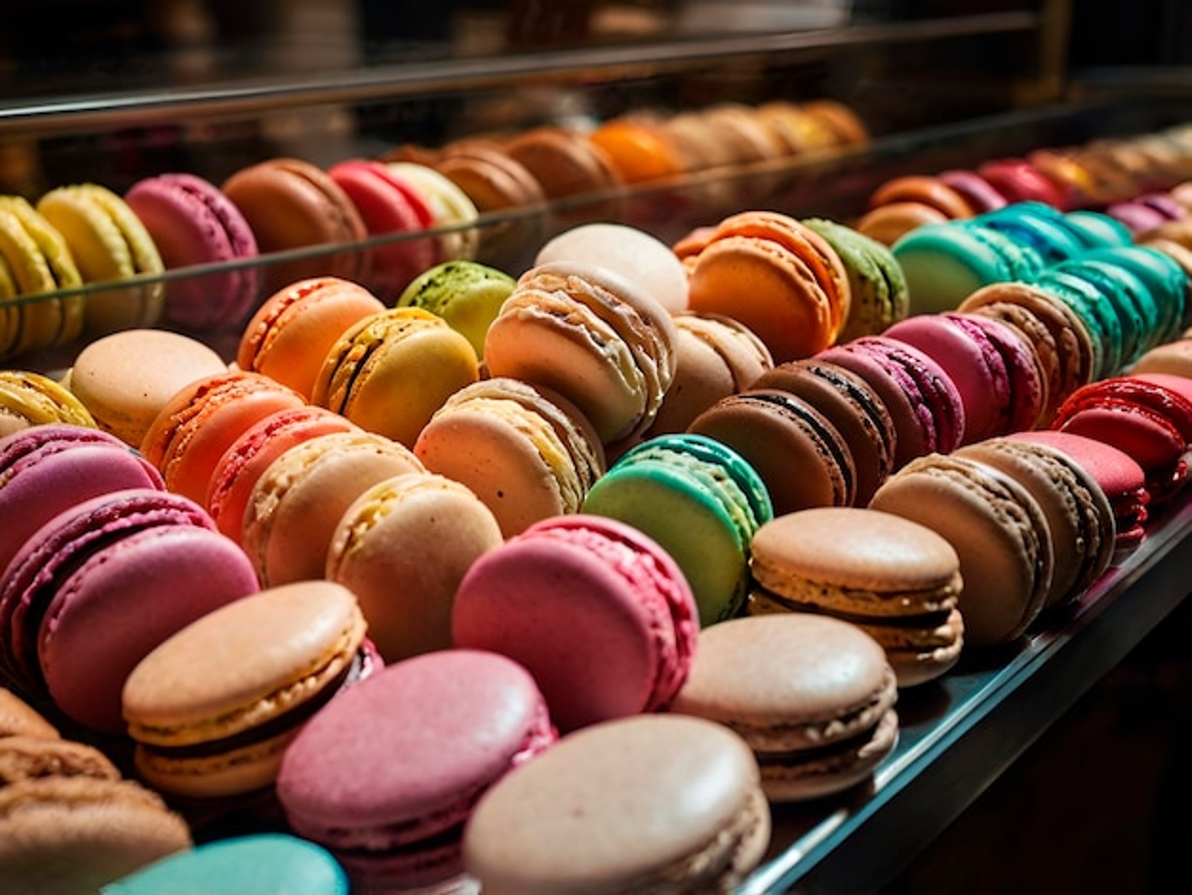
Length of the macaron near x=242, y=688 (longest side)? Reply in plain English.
Approximately 2.0 in.

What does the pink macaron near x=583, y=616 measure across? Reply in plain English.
Around 1.8 in across.

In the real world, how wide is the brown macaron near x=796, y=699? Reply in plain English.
About 1.7 in, judging by the image.

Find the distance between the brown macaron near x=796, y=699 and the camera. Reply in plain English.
Close to 13.8 in.

